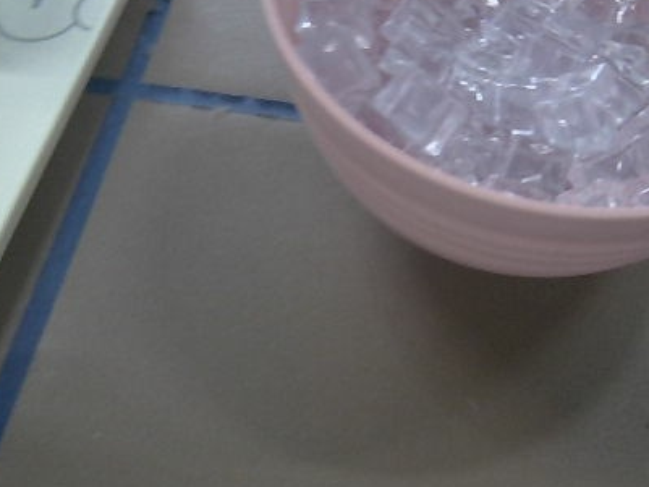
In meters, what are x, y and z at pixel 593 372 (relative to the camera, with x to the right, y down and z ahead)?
(0.101, 0.049, 0.274)

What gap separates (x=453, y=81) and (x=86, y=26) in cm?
18.7

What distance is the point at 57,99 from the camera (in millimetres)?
344

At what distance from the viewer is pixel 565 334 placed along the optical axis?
0.28 metres

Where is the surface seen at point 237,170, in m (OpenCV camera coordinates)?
(-0.037, -0.031, 0.326)

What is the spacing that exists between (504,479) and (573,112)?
5.15 inches

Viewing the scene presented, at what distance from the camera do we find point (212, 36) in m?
0.37

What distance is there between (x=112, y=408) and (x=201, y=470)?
40 millimetres

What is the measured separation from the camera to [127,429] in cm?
26.5

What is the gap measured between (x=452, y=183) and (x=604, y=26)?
14.2cm

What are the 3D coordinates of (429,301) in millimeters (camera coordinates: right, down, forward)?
(41, 23, 291)

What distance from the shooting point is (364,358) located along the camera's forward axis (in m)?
0.28

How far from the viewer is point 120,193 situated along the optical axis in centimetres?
32.0

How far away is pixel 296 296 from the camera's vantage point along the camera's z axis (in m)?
0.29

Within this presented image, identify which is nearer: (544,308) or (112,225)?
(544,308)

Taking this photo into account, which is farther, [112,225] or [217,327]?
[112,225]

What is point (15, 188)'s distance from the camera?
0.32 meters

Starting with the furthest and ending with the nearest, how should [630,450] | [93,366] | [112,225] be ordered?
[112,225] > [93,366] > [630,450]

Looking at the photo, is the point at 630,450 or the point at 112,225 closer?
the point at 630,450

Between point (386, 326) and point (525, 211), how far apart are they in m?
0.10

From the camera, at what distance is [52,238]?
1.012 feet

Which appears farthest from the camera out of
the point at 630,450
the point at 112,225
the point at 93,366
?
the point at 112,225

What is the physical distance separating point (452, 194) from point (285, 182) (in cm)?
12.9
